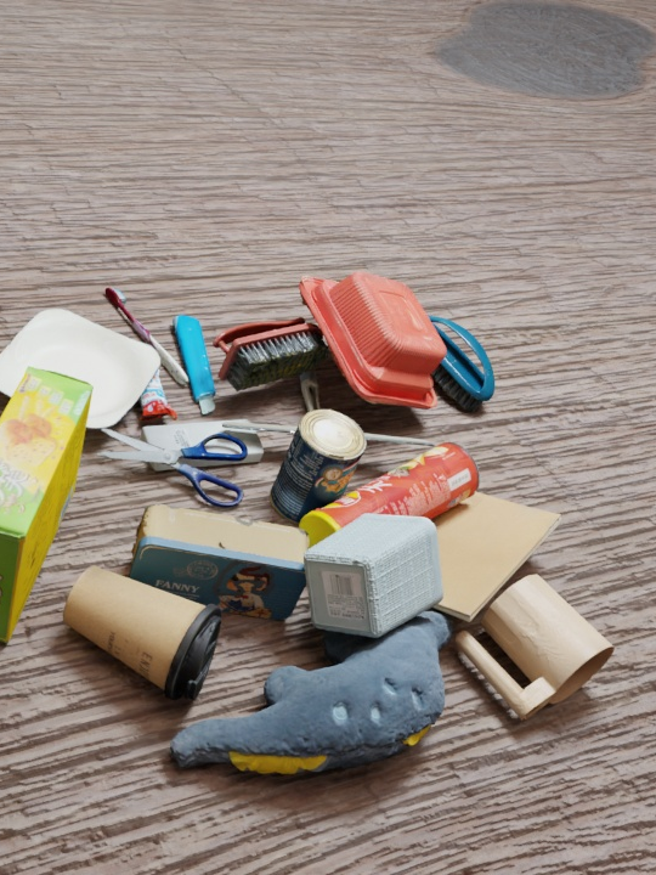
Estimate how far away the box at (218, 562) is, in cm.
108.4
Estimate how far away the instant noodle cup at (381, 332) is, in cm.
133.3
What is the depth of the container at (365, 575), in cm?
105.8
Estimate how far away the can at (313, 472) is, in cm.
119.7
